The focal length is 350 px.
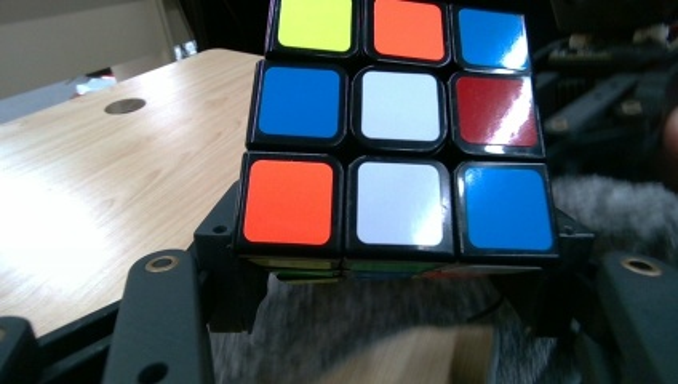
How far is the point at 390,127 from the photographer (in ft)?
0.210

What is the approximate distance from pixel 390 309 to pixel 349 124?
17.4 cm

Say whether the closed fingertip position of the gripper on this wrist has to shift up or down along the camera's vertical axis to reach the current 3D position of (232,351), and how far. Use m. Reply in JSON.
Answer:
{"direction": "down", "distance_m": 0.086}

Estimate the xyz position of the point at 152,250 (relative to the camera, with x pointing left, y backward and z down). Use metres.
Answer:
(0.137, -0.254, 0.043)

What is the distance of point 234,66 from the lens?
0.567m

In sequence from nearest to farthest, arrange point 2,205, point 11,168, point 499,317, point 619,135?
1. point 619,135
2. point 499,317
3. point 2,205
4. point 11,168

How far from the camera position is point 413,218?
5.9cm

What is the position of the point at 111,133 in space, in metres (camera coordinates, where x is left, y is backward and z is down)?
(0.259, -0.392, -0.067)

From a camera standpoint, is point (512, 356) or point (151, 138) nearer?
point (512, 356)

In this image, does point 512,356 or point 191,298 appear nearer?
point 191,298

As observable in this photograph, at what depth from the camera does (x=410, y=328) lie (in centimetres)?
20.6

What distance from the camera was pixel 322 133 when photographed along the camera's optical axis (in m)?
0.064

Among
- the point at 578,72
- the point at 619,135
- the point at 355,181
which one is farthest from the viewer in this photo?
the point at 578,72

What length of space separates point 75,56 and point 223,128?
153.1 centimetres

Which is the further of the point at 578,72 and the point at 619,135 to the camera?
the point at 578,72

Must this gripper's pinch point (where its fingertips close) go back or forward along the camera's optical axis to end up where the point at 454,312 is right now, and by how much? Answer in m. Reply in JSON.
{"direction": "forward", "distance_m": 0.100}

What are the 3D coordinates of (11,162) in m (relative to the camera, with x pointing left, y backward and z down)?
(0.327, -0.345, -0.030)

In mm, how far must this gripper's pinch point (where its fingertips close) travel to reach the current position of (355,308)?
124

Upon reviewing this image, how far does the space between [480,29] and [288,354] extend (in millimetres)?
182

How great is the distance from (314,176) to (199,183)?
286mm

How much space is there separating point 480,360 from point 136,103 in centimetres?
48.5

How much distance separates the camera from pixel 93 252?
0.252 meters

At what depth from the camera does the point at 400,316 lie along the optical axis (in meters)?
0.211

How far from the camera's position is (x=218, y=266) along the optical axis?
75 millimetres

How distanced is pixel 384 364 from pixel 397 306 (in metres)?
0.037

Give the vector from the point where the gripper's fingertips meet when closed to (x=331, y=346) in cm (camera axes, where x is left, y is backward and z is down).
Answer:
(1.4, -8.5, 8.6)

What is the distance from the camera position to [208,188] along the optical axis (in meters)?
0.313
